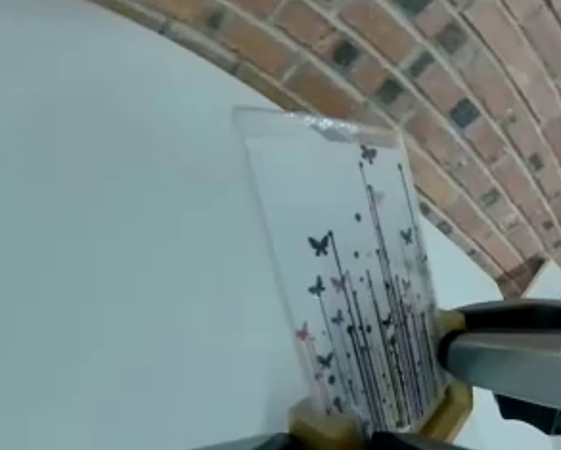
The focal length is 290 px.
Is the surface at (119, 175) nearer to the camera than the surface at (489, 272), or the other way round? Use a full sentence.
Between the surface at (489, 272) and the surface at (119, 175), the lens is nearest to the surface at (119, 175).
Judging by depth only, is the surface at (431, 387) nearer to the viewer than the surface at (182, 69)? Reply YES or NO.
YES
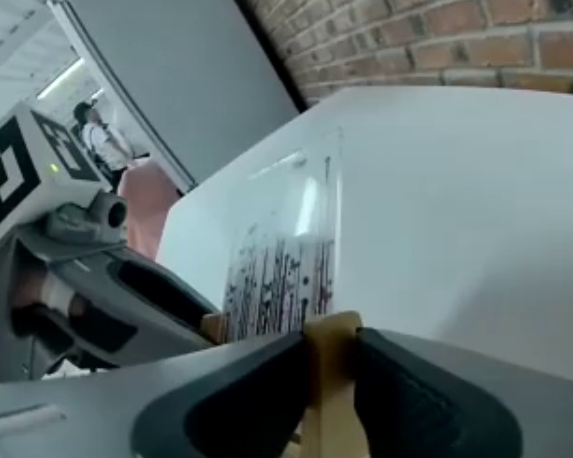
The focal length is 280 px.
Is the surface at (87, 230) nearer to the camera than the surface at (493, 161), or the other way round? Use a full sentence.
Between the surface at (493, 161) and the surface at (87, 230), the lens is nearest to the surface at (87, 230).
Judging by depth only, is the surface at (246, 346) nearer to the viewer than the surface at (472, 77)? Reply YES or NO.
YES
